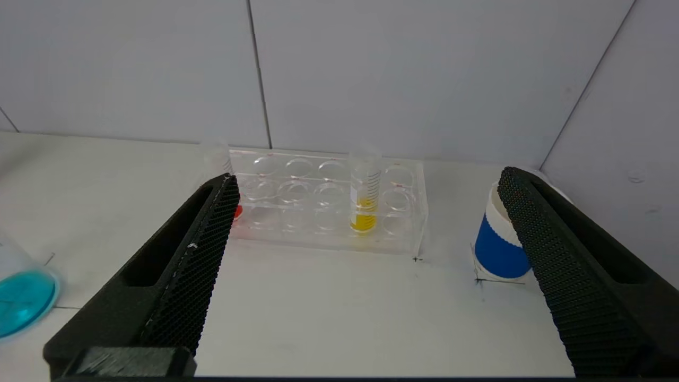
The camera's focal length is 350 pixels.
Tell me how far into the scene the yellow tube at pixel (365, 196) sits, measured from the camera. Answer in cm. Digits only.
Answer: 33.2
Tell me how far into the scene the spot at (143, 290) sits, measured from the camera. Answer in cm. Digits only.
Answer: 7.5
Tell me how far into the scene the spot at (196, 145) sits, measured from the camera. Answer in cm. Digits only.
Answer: 52.1
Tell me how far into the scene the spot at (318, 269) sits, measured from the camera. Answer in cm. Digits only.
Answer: 37.0
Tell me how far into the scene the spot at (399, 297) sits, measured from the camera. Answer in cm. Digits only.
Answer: 35.0
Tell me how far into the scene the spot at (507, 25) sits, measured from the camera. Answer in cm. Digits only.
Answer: 37.2
